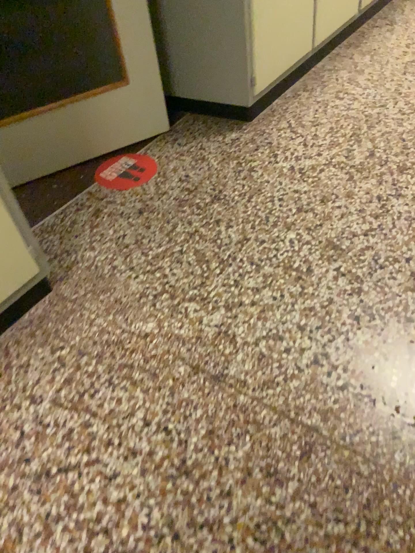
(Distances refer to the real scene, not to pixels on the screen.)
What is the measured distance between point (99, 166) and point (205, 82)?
0.67 m

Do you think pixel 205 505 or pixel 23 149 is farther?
pixel 23 149

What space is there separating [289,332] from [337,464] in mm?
415

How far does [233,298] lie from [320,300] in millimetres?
284

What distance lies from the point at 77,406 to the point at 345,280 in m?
0.94

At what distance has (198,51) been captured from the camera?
218 cm

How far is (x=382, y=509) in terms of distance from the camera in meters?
1.05

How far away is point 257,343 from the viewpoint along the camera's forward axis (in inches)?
55.3

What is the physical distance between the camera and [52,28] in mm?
2518

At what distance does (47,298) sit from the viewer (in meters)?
1.62

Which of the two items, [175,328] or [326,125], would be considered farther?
[326,125]

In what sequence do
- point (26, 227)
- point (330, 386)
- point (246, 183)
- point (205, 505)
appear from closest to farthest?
point (205, 505) → point (330, 386) → point (26, 227) → point (246, 183)

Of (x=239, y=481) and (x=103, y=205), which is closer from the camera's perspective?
(x=239, y=481)

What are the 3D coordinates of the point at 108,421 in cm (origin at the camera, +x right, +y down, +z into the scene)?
(-27, 42, 127)

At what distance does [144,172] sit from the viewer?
2.13 meters

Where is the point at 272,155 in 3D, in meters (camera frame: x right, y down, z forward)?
(0.31, -0.54, 2.13)

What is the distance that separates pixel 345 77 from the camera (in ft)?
8.61

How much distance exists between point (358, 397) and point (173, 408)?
0.51 meters

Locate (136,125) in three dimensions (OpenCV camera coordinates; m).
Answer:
(-0.35, -0.71, 2.25)

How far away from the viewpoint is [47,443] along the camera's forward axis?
1.25 m

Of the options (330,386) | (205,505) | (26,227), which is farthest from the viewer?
(26,227)

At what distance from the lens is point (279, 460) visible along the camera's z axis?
1.15 m

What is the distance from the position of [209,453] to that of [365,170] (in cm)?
138
